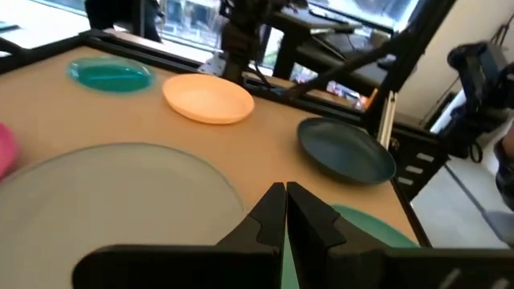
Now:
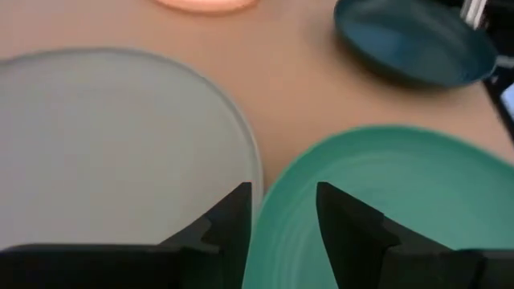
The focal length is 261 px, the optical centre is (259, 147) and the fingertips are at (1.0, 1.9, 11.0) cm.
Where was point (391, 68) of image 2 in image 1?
[332, 170]
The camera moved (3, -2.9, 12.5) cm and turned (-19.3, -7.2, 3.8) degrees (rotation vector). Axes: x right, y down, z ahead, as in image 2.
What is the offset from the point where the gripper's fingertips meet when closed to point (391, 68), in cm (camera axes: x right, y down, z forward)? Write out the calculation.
Same point in image 1: (332, 170)
Lens distortion: small, but there's too little parallax to triangulate reliably
Depth by eye ≈ 27.1 cm
Right of the camera ≈ 13.9 cm
Down from the camera ≈ -8.2 cm
From the fingertips = (right, down, depth) - fingertips = (13.9, -8.2, 27.1) - (1.0, 1.9, 11.0) = (12.9, -10.1, 16.1) cm
Would closing now pinch that exact spot? no
